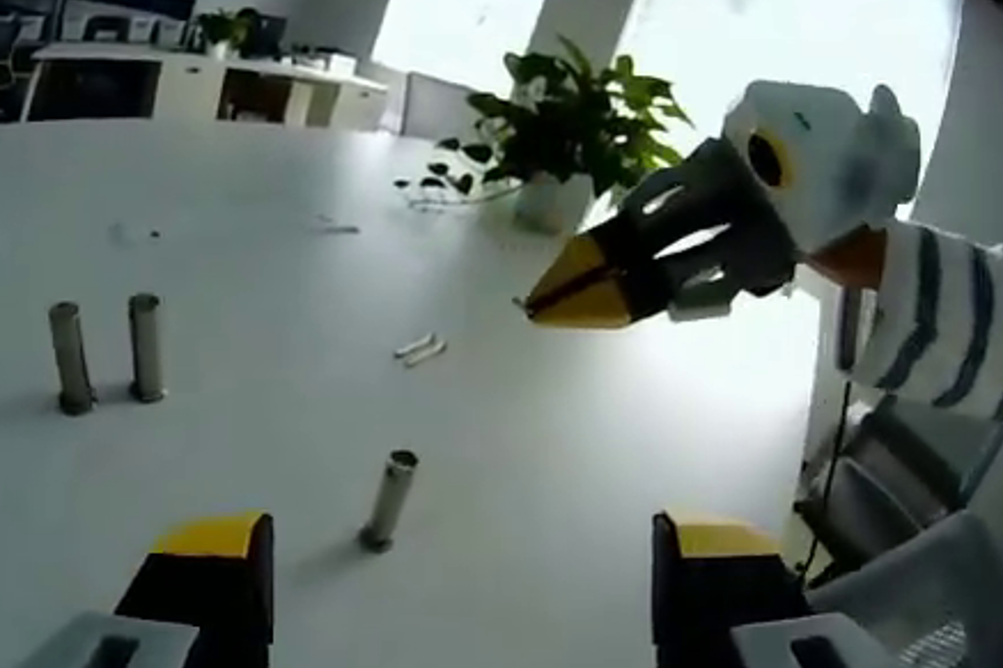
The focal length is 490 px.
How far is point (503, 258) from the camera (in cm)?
67.1
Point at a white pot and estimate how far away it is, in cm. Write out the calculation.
Position in the image: (549, 205)
Endpoints: (517, 204), (588, 204)
Apparent size = 588 - 517 = 71 px
Actual size: about 13.2 cm
Depth = focal length * actual size / apparent size = 490 * 13.2 / 71 = 91.1 cm
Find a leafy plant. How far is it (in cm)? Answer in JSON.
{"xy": [574, 118], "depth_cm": 77.8}
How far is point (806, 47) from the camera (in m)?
1.63
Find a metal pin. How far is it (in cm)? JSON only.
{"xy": [76, 389], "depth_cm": 21.3}
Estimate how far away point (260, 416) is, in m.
0.28
